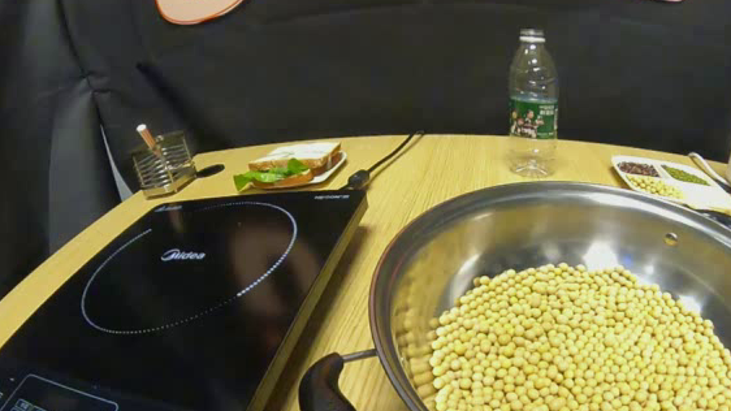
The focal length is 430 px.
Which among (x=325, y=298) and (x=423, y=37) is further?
(x=423, y=37)

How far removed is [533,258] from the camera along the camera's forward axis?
0.306 meters

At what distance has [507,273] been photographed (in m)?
0.293

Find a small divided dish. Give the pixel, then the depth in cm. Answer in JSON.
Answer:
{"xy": [662, 178], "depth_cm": 47.5}

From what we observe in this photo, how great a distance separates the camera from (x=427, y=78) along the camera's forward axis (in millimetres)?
772

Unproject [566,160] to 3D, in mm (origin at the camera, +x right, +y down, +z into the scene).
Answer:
(298, -94, 584)

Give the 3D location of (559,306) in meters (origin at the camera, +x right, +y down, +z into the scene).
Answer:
(0.136, 0.073, 0.260)

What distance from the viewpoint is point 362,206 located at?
0.378m

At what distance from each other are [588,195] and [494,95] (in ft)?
1.657

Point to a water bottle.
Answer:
[532, 104]

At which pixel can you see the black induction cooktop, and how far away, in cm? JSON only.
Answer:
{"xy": [176, 332], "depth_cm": 23.7}

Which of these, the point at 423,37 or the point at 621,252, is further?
the point at 423,37

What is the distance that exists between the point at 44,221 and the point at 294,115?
0.622 meters

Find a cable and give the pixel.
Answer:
(384, 156)

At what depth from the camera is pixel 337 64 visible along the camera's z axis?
80.1 cm

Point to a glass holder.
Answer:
(165,161)

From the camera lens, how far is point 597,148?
25.03 inches

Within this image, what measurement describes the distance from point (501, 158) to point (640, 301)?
39.2 centimetres

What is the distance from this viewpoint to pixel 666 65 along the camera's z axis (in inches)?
24.35

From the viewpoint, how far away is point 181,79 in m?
0.897

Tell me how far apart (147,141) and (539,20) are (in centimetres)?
69.7

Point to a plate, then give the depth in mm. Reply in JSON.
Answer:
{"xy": [328, 173], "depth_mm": 574}

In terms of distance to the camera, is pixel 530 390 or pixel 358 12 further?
pixel 358 12
